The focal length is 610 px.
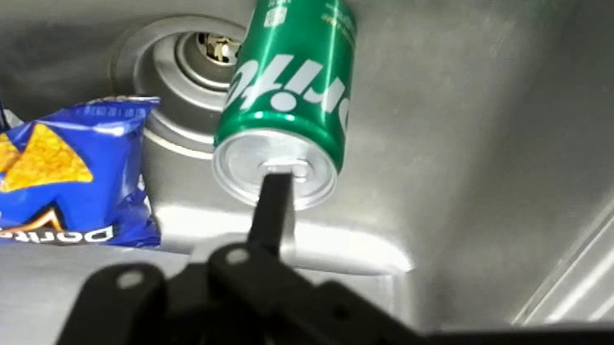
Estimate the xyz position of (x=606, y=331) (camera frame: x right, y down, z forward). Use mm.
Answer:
(47, 25, 95)

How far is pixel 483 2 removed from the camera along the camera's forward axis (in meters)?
0.28

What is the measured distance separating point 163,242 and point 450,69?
21.0 cm

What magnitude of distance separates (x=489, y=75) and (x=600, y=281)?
0.387 feet

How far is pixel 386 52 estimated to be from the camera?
31.0 centimetres

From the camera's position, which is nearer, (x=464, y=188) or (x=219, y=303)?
(x=219, y=303)

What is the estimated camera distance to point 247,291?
0.349 feet

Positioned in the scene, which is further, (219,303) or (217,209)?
(217,209)

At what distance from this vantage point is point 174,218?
39.7 centimetres

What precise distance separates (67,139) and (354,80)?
6.00 inches

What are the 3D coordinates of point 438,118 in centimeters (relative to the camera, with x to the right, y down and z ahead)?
(7.3, -3.0, 33.1)

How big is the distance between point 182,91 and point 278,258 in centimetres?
24.5

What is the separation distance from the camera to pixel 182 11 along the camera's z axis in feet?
1.01

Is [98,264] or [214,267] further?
[98,264]

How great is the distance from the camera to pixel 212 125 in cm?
36.3

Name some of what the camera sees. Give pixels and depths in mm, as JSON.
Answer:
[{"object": "can", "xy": [304, 65], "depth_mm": 248}]

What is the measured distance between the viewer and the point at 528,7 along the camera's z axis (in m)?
0.28

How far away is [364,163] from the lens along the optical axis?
0.37 metres
